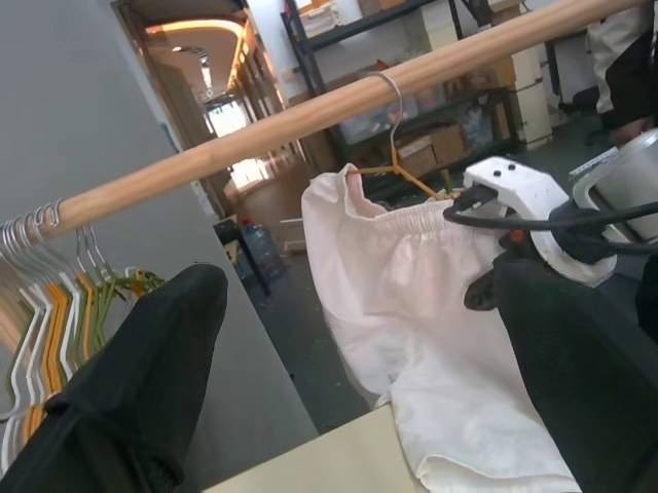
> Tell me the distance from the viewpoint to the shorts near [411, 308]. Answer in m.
0.438
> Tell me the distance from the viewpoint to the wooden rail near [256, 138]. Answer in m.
0.327
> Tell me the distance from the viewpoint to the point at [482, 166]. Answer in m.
0.324
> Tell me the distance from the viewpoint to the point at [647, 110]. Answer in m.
0.806
